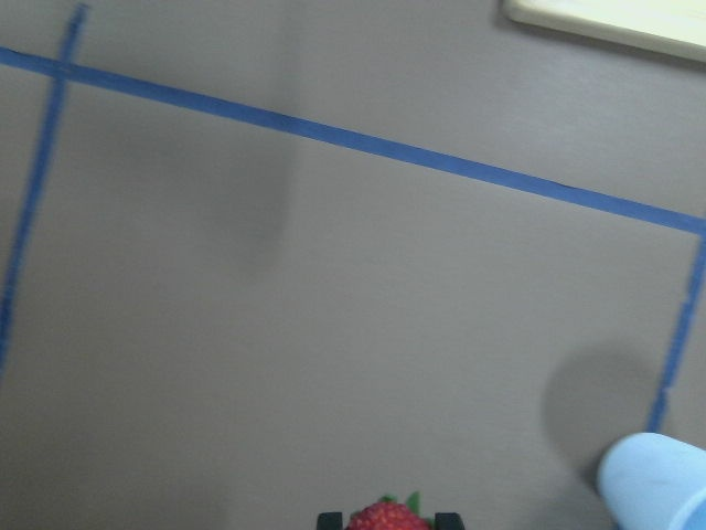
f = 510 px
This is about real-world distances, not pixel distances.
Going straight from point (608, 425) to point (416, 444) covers 12.0 centimetres.
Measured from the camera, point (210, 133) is 30.2 centimetres away.
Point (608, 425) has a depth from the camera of 31.7 centimetres.
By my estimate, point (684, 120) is 30.8 centimetres from the camera.
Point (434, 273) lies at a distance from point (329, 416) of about 10.8 centimetres.
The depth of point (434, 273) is 30.9 centimetres.
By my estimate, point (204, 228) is 30.5 centimetres from the camera.
